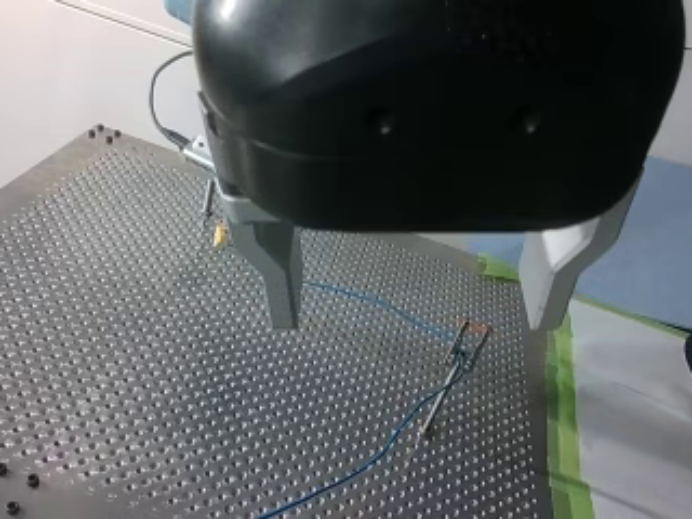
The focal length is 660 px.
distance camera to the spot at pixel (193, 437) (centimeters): 66.4
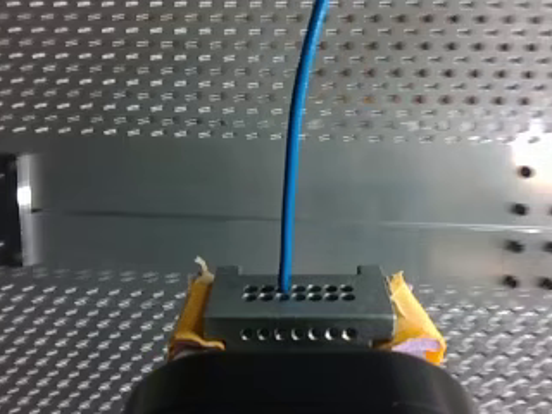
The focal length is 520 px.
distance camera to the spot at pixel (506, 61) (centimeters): 39.7
